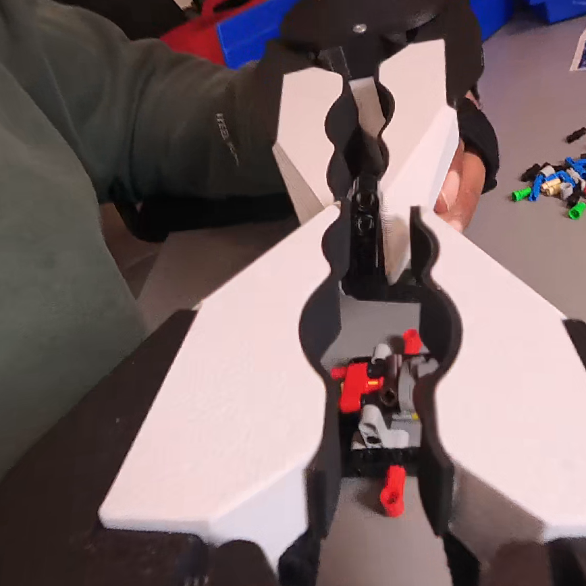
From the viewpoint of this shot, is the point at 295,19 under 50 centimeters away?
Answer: Yes.
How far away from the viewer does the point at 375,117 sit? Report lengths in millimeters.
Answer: 225 millimeters.
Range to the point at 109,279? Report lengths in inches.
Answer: 12.6 inches.
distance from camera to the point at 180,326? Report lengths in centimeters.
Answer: 9.7 centimeters.
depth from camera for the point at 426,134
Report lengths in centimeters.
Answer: 16.8 centimeters.
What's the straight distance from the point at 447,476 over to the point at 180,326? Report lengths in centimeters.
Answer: 5.0 centimeters.
